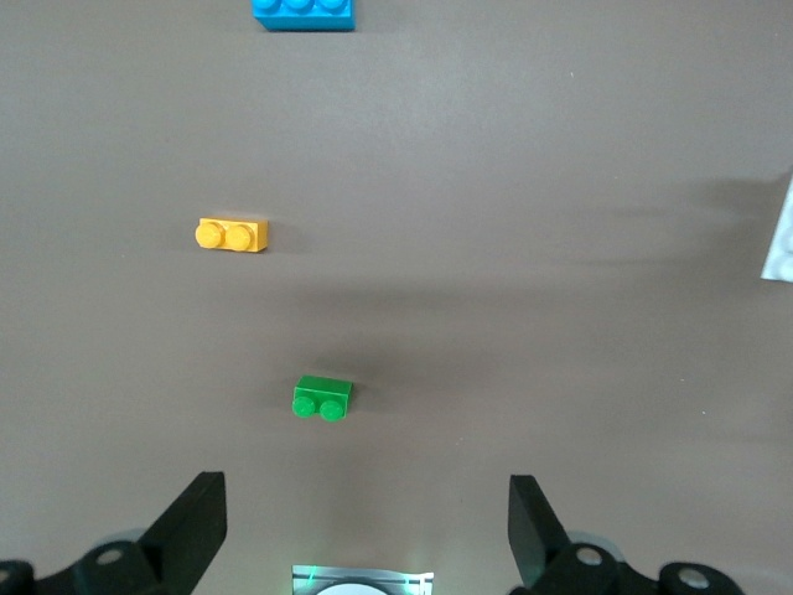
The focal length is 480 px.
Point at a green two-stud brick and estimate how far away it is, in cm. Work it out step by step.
Position in the image: (317, 396)
Edge pixels: (293, 394), (348, 402)
Apparent span = √((348 − 293)² + (402 − 394)²) = 56 px
Real span ≈ 6.3 cm
Depth = focal length × real span / apparent span = 480 × 6.3 / 56 = 54.0 cm
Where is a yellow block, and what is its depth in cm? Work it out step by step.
Position in the image: (216, 234)
Edge pixels: (195, 234), (266, 236)
Apparent span = √((266 − 195)² + (236 − 234)²) = 71 px
Real span ≈ 7.3 cm
Depth = focal length × real span / apparent span = 480 × 7.3 / 71 = 49.4 cm
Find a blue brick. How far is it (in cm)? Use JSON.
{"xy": [274, 21], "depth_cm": 46.6}
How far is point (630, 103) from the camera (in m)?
0.499
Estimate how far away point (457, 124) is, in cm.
50.7
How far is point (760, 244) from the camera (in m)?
0.533
